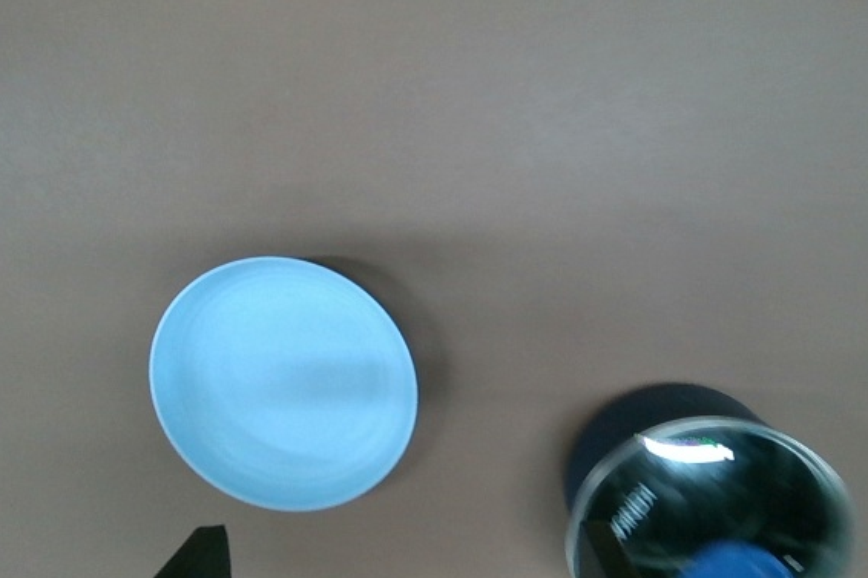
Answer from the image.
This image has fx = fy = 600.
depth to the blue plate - 447 mm
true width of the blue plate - 194 mm
